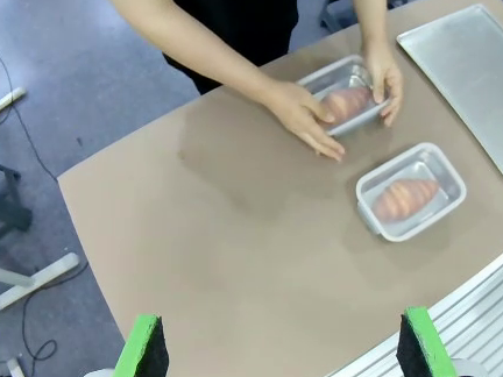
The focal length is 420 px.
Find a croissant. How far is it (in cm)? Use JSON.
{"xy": [405, 196], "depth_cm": 74.7}
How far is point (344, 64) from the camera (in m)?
0.82
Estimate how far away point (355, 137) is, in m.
0.83
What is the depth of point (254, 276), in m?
0.75
